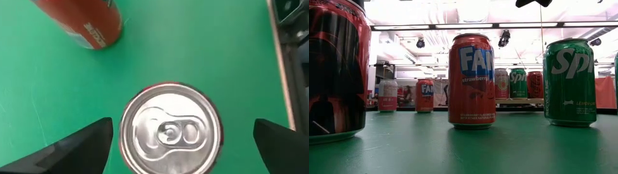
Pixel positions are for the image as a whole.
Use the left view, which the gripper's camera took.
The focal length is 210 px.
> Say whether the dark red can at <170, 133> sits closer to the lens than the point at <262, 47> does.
yes
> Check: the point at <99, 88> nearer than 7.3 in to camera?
no
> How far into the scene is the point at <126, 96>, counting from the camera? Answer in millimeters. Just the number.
240
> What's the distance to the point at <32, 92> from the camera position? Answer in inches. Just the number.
9.9
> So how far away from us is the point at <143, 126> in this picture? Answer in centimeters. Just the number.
10.7
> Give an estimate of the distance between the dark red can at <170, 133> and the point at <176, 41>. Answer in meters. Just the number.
0.166
